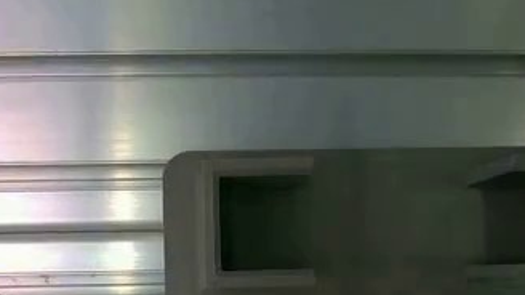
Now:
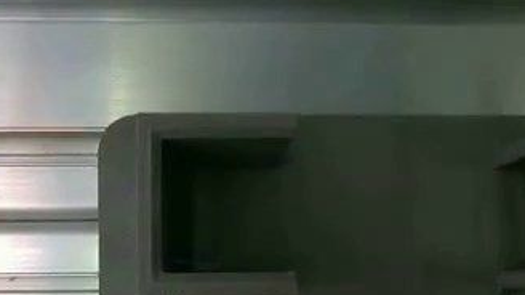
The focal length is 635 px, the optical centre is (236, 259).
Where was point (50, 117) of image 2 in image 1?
[122, 152]
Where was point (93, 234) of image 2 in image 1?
[158, 241]
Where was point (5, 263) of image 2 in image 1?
[90, 263]
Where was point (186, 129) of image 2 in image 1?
[235, 168]
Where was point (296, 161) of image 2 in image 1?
[311, 184]
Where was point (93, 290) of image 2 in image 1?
[158, 283]
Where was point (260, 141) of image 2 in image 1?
[286, 175]
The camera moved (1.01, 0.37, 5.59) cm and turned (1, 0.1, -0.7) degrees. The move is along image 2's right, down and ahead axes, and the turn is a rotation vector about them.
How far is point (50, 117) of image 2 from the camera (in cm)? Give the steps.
In image 1: (122, 152)
Lens distortion: small
Without the rotation = (122, 152) rotated by (-1, -0.1, 0.7) degrees = (122, 162)
Disparity in x = 122 − 50 = 72 px
Pixels from centre = 122 − 236 = -114 px
Depth = (focal length × move right − pixels from centre × move ahead) / disparity = (635 × 1.01 − (-114) × 5.59) / 72 = (641.35 − (-637.26)) / 72 = 1278.61 / 72 = 17.8 cm
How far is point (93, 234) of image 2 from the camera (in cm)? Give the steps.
In image 1: (158, 241)
Lens distortion: small
Without the rotation = (158, 241) rotated by (-1, -0.1, 0.7) degrees = (157, 251)
Disparity in x = 157 − 93 = 64 px
Pixels from centre = 157 − 236 = -79 px
Depth = (focal length × move right − pixels from centre × move ahead) / disparity = (635 × 1.01 − (-79) × 5.59) / 64 = (641.35 − (-441.61)) / 64 = 1082.96 / 64 = 16.9 cm
